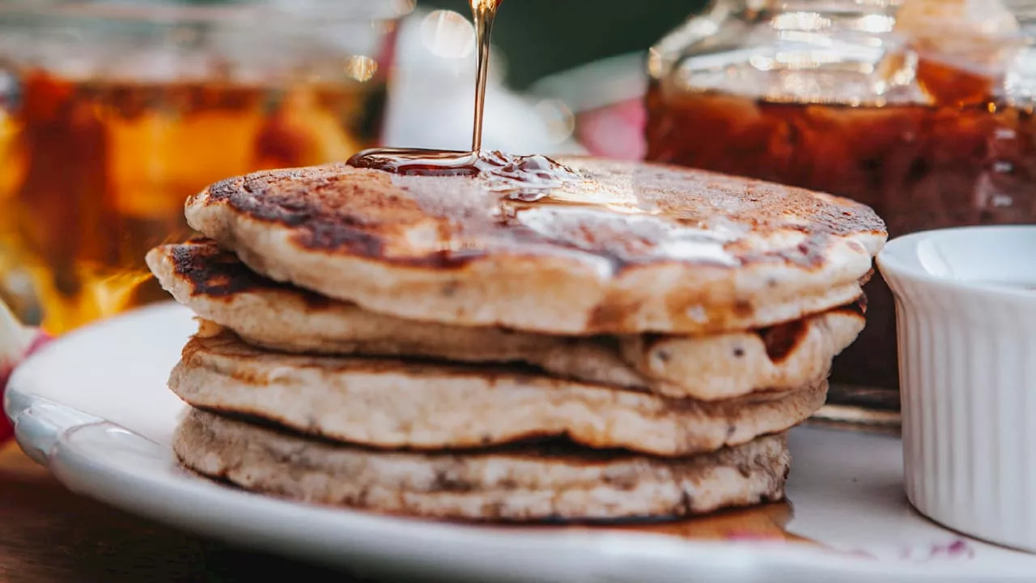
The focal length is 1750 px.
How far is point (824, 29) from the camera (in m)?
0.398
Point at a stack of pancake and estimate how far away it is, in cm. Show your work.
Location: (510, 340)
Endpoints: (184, 351), (862, 325)
Span in pixels = √((862 − 184)² + (351 − 325)²) = 678 px
Actual span ≈ 10.7 cm
Distance from the camera = focal length × actual span ÷ span in pixels = 1750 × 10.7 ÷ 678 = 27.6 cm
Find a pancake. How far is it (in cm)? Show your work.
Location: (499, 344)
Endpoints: (158, 277), (825, 371)
Span in pixels = √((825 − 158)² + (371 − 277)²) = 674 px
Actual span ≈ 10.7 cm
Distance from the camera = focal length × actual span ÷ span in pixels = 1750 × 10.7 ÷ 674 = 27.8 cm
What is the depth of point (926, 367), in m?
0.297
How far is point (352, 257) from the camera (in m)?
0.264
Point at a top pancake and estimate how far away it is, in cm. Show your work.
Location: (549, 247)
Endpoints: (192, 226), (870, 262)
Span in pixels = √((870 − 192)² + (262 − 226)²) = 679 px
Actual span ≈ 10.6 cm
Distance from the camera = focal length × actual span ÷ span in pixels = 1750 × 10.6 ÷ 679 = 27.3 cm
